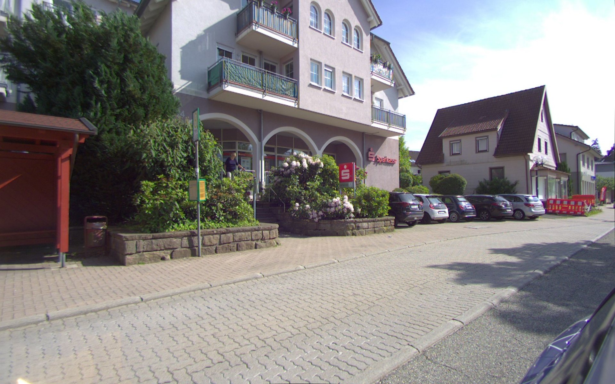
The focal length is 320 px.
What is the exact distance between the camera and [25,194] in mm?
7110

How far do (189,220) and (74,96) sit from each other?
14.0 feet

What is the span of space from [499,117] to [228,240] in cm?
2914

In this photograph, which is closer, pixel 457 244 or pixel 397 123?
pixel 457 244

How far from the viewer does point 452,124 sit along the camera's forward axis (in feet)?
103

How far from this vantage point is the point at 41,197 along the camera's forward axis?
24.0ft

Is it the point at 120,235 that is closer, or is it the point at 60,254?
the point at 120,235

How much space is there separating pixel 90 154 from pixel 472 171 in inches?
1134

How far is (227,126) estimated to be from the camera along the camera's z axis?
55.7ft

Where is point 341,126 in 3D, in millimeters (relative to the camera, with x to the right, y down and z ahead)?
(2317, -3619, 19209)

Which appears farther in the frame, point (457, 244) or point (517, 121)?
point (517, 121)

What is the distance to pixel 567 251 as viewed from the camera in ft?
28.1

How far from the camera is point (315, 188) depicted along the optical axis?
39.7 ft

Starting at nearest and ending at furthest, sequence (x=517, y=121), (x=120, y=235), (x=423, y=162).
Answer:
(x=120, y=235), (x=517, y=121), (x=423, y=162)

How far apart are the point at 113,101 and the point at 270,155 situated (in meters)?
11.5

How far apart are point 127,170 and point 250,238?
3989 millimetres

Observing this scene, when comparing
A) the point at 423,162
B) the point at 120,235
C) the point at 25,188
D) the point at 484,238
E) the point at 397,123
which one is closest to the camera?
the point at 120,235

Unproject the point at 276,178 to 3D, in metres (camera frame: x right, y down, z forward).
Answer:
(-1.02, -0.36, 11.99)

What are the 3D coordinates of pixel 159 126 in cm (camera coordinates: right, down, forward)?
(-373, -154, 826)

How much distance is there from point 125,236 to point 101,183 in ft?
10.6

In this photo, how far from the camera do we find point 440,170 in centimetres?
3057

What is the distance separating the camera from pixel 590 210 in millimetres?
24736

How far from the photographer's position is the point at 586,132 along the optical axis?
4022cm
